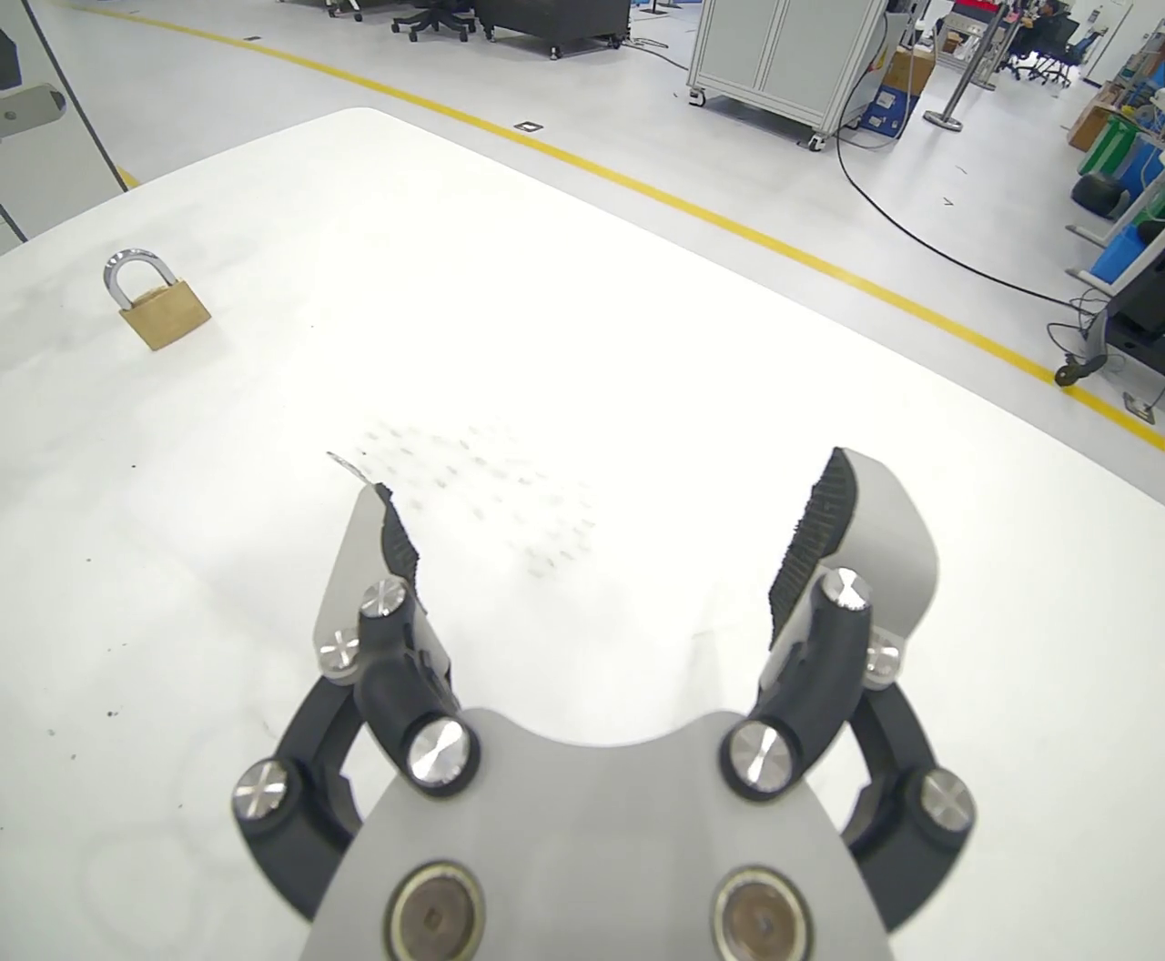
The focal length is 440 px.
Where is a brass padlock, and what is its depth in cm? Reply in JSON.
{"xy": [164, 315], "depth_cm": 28.3}
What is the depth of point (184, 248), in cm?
36.2
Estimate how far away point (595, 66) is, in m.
2.904
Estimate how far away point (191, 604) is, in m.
0.199
